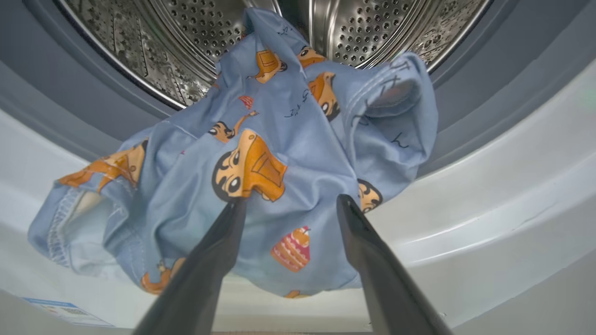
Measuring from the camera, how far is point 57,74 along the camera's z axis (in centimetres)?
14.6

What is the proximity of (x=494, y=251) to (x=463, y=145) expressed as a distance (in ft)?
0.33

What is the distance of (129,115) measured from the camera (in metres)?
0.18

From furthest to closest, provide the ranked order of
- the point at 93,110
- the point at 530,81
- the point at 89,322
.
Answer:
the point at 89,322, the point at 93,110, the point at 530,81

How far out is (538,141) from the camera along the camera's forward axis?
0.389 ft

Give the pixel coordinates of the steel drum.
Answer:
(186, 37)

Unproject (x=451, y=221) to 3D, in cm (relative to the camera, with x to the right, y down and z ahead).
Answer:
(11.0, 4.3, 16.0)

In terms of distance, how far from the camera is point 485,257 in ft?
0.56

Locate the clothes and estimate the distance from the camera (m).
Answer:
(279,154), 0.133 m

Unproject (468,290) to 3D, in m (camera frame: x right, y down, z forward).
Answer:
(0.169, 0.128, 0.218)

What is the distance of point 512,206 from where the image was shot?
148 mm

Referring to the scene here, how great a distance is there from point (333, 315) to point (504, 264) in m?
0.19

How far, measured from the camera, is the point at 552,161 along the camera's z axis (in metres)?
0.13

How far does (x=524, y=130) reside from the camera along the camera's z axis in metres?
0.11

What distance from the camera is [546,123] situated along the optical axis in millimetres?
111

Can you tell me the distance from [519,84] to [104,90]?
26.4cm

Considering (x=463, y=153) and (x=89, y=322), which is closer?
(x=463, y=153)

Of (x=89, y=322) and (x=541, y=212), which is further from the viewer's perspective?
(x=89, y=322)

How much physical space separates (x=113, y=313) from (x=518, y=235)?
0.42 meters
